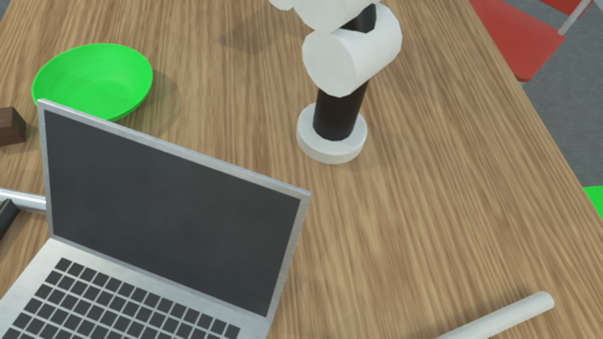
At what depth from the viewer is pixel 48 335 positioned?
1.497ft

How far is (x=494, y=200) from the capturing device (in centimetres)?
63.7

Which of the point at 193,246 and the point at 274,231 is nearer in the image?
the point at 274,231

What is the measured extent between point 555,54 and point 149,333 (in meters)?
2.666

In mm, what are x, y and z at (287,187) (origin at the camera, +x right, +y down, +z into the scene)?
(-15, 20, 397)

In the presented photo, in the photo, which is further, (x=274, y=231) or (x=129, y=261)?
(x=129, y=261)

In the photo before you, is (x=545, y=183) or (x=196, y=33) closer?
(x=545, y=183)

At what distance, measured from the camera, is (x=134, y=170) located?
43.7 cm

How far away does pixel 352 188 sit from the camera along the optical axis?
2.050 feet

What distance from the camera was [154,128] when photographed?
656 millimetres

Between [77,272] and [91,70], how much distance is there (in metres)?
0.386

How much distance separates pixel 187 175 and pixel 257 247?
115 mm

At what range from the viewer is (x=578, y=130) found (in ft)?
6.382

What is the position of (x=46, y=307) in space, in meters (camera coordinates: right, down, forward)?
(-0.322, 0.174, 0.474)

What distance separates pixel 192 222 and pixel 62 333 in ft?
0.700

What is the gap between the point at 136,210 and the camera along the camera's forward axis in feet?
1.513

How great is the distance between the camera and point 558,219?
0.628 meters
